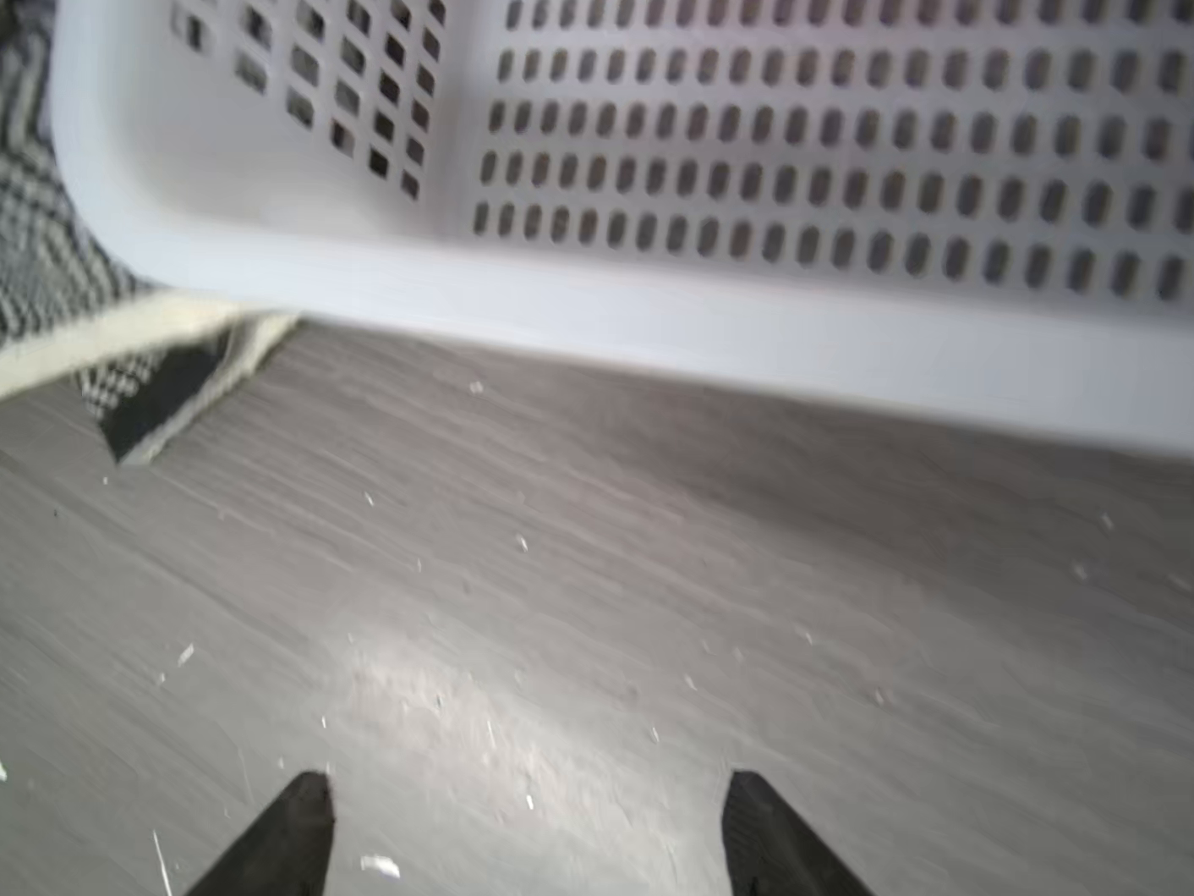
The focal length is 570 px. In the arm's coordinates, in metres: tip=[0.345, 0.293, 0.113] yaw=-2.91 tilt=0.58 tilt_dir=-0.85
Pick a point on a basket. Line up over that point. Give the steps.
Basket: pixel (999, 193)
Where the gripper would land: (639, 651)
Offset right in the image ≈ 0.098 m
Offset up in the image ≈ 0.125 m
Image right, in the arm's axes = (cos(yaw), sin(yaw)) = (cos(-2.91), sin(-2.91)) = (-0.973, -0.230)
Image up, in the arm's axes = (-sin(yaw), cos(yaw)) = (0.230, -0.973)
Move = offset right × image right + offset up × image up = 0.098 × (-0.973, -0.230) + 0.125 × (0.230, -0.973) = (-0.067, -0.144) m
Target = tip + move = (0.345, 0.293) + (-0.067, -0.144) = (0.278, 0.149) m
Distance to move = √((-0.067)² + (-0.144)²) = 0.159 m
Lined up before the move (within 0.02 m)? 0.159 ≥ 0.02, so no
